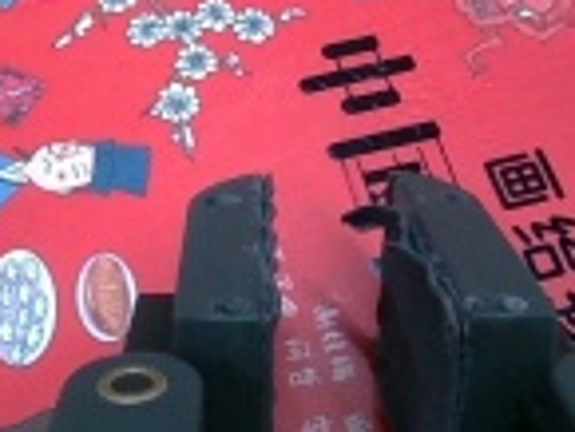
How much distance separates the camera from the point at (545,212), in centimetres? Approx. 12.1 cm
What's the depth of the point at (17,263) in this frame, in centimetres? Approx. 12.0 cm
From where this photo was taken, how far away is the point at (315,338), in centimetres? Approx. 11.3 cm
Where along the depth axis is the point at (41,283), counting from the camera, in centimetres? Approx. 11.8 cm
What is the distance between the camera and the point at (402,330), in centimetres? Approx. 8.7 cm
